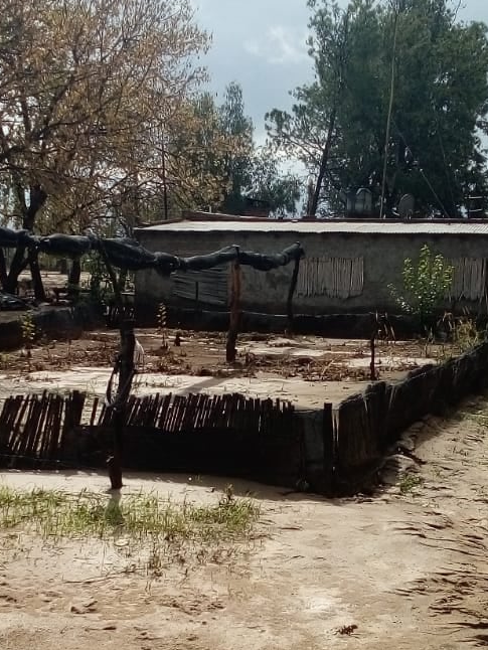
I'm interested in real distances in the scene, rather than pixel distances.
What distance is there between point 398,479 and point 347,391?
14.8 feet

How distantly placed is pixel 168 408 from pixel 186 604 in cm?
353

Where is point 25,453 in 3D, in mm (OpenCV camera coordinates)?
(-1971, 1156, 8654)

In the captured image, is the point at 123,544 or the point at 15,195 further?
the point at 15,195

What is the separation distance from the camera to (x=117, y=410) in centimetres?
795

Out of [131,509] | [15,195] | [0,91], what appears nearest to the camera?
[131,509]

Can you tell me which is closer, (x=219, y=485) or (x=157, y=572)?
(x=157, y=572)

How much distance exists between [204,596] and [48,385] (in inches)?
341

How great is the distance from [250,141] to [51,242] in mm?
25737

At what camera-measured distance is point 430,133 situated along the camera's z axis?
4403 cm

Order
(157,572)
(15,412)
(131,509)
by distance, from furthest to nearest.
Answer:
(15,412), (131,509), (157,572)

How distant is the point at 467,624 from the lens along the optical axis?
17.1ft

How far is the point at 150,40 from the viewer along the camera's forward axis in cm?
2741

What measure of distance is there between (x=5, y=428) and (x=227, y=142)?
23.5 meters

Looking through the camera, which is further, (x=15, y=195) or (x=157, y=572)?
(x=15, y=195)

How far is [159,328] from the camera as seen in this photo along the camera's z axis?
2411 centimetres

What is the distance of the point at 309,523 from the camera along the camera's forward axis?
7100 millimetres

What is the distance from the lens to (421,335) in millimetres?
21863

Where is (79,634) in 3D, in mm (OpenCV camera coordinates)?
(-833, 1564, 4755)

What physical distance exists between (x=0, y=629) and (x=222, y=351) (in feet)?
46.4

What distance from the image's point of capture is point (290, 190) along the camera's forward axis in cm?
5237

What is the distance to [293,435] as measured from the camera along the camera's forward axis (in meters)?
8.37

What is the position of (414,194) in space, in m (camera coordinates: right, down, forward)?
(7.69, -5.80, 45.05)
